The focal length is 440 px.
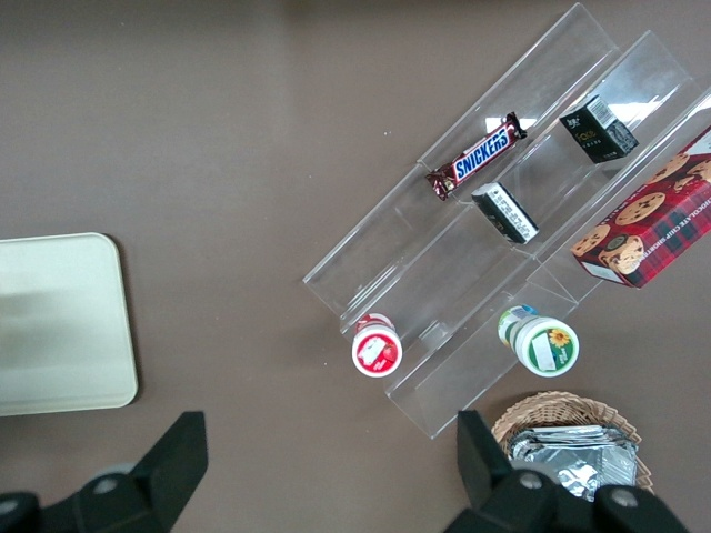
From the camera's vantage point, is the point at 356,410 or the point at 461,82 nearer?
the point at 461,82

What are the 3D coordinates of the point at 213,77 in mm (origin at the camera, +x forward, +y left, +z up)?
(598, 200, 252)

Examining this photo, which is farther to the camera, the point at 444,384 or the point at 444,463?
the point at 444,463

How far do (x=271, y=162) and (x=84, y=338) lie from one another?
14.67 inches

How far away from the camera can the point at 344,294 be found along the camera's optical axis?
2.059 ft

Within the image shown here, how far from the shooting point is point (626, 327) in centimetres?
63.0

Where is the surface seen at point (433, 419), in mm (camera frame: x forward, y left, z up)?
(572, -93, -203)

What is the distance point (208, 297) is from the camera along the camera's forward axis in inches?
24.93

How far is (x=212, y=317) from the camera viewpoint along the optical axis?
0.636m

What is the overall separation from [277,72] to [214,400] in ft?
1.549

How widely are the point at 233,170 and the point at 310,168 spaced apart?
106 mm

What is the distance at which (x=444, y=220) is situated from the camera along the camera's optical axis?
2.025 ft

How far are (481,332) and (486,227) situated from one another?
146mm

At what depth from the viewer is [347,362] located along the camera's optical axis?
25.16 inches

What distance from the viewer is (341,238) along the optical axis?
62.1 centimetres

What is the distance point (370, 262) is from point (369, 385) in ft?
0.592

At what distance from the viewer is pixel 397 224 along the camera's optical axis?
61.7 cm

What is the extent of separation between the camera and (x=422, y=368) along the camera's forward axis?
61.7 cm

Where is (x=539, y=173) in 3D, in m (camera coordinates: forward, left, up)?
(0.602, -0.241, 0.122)

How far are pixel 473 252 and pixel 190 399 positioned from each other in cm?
46.3

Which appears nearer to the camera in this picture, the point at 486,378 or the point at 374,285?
the point at 486,378
